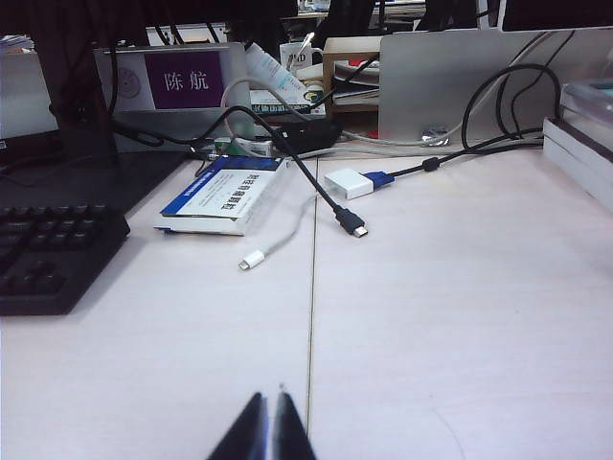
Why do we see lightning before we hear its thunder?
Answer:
Light travels much faster than sound, so the flash reaches us first.
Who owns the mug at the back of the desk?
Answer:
Can't tell from the photo.
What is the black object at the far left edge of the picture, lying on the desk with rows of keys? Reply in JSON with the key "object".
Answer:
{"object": "keyboard"}
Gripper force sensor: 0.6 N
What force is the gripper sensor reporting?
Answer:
The gripper sensor is reporting a force of 0.6 N.
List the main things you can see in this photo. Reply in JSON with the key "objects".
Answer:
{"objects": ["black keyboard", "blue and white box", "white adapter", "black cable", "white cable", "purple name card", "mug", "white desk"]}
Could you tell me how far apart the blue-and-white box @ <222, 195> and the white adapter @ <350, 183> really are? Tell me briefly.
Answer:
approx 15.6 cm
